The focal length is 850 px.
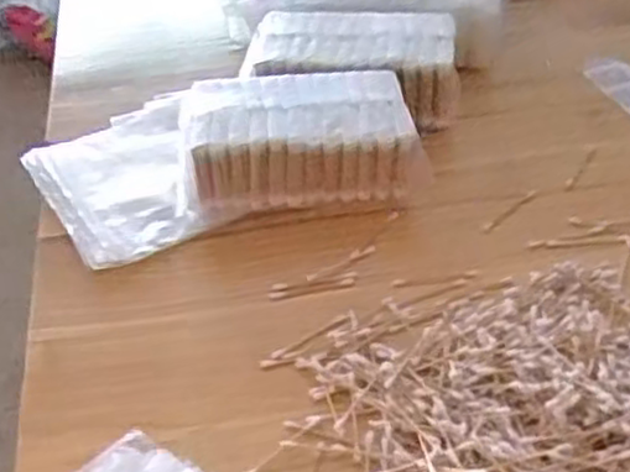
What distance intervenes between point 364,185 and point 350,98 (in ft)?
0.266

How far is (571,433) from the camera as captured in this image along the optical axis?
1.768 ft

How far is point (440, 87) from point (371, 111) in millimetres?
95

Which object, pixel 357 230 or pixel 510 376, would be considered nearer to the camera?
pixel 510 376

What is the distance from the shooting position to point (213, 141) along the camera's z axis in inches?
27.83

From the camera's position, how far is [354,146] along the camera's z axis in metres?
0.711

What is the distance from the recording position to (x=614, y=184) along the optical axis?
0.752 m

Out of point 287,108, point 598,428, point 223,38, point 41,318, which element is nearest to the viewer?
point 598,428

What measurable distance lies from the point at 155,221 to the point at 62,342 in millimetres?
143

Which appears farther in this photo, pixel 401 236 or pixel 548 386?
pixel 401 236

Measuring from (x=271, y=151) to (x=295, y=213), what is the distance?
6.4 centimetres

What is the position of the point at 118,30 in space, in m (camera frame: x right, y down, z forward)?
(-0.239, -0.250, 1.033)

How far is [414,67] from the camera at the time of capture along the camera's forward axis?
782 mm

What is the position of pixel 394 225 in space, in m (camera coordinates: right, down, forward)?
(0.067, -0.009, 0.722)

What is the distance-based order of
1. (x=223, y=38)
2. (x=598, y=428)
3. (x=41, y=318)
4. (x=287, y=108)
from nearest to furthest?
(x=598, y=428), (x=41, y=318), (x=287, y=108), (x=223, y=38)

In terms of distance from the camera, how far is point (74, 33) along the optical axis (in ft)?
3.381

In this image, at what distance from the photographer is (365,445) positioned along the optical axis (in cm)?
56.1

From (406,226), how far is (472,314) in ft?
0.392

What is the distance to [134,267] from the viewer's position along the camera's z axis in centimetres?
70.7

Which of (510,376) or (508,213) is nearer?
(510,376)

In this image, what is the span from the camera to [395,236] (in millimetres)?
713

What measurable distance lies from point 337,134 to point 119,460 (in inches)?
12.26

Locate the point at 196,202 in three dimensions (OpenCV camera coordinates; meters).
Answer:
(-0.102, -0.029, 0.730)
